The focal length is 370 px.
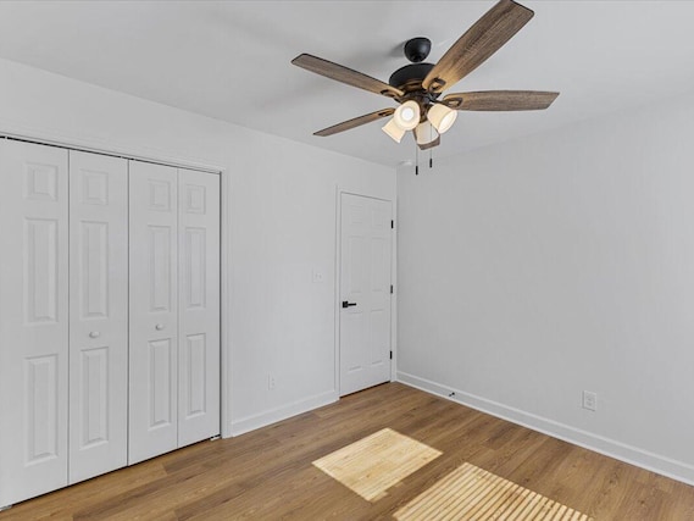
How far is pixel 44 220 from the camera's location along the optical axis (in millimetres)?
2055

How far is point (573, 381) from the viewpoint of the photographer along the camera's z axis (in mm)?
2785

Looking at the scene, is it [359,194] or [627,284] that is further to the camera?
[359,194]

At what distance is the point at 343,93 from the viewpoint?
7.46ft

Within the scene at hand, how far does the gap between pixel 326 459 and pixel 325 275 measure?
1.55 metres

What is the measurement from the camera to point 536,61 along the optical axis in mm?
1920

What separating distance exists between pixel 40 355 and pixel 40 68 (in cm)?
160

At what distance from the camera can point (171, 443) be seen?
253 centimetres

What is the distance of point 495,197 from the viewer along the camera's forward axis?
10.6 ft

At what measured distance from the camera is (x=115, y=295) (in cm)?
229

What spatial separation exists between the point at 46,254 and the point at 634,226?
3.67 m

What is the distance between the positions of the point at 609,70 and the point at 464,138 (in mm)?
1166

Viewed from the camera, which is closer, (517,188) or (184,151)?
(184,151)

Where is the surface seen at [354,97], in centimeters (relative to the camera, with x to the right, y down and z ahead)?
(4, -104, 232)

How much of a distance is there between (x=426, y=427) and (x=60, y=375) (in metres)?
2.54

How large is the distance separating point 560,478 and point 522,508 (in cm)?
46

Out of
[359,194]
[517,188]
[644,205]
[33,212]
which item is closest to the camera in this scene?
[33,212]

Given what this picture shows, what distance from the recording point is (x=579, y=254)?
2.75 metres

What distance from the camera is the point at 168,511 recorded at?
6.44ft

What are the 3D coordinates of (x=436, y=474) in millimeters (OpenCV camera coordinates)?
(561, 1348, 2326)

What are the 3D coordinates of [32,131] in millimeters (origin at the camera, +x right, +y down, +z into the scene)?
(-1726, -710, 1990)

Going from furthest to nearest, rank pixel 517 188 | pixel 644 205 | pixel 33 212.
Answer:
1. pixel 517 188
2. pixel 644 205
3. pixel 33 212
